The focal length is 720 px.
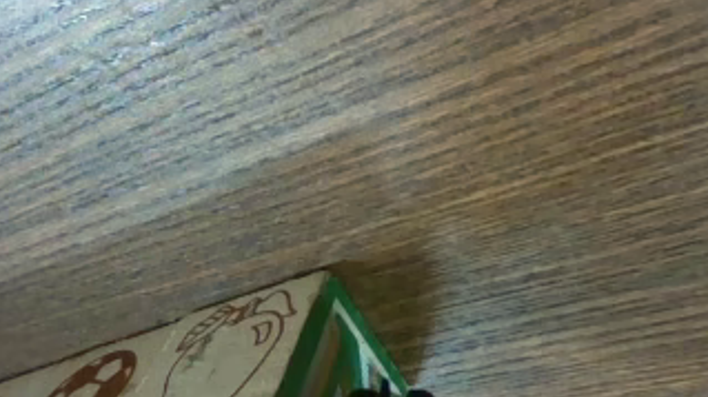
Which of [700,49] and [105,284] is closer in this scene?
[700,49]

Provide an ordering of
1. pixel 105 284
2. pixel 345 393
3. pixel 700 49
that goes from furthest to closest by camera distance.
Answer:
pixel 105 284 → pixel 345 393 → pixel 700 49

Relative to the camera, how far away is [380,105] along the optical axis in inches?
3.78

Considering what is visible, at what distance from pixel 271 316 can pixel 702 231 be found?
0.203 ft

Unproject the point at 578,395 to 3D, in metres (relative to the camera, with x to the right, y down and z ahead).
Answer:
(0.036, 0.032, 0.116)

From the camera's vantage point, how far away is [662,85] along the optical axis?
0.09m

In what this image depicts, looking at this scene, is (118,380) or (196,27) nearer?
(196,27)

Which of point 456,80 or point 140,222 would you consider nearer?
point 456,80

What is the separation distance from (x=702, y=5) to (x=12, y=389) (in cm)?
13.2

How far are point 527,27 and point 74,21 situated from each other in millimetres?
61

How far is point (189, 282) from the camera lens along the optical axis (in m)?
0.12

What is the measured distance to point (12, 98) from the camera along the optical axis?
4.29 inches

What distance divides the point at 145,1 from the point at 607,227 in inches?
2.75

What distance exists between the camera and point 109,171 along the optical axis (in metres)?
0.11

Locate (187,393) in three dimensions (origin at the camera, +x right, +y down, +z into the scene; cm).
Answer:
(-2.2, 2.6, 10.1)

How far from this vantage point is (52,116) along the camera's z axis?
0.11 meters

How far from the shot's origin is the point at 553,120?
0.09 m

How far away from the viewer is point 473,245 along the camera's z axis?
0.10 meters

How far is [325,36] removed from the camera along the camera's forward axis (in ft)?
0.30

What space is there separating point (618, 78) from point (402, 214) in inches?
1.40

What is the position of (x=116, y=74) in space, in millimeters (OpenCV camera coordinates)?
(-33, -18, 103)

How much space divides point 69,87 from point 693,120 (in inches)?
3.38

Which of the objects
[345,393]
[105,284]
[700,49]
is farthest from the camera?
[105,284]
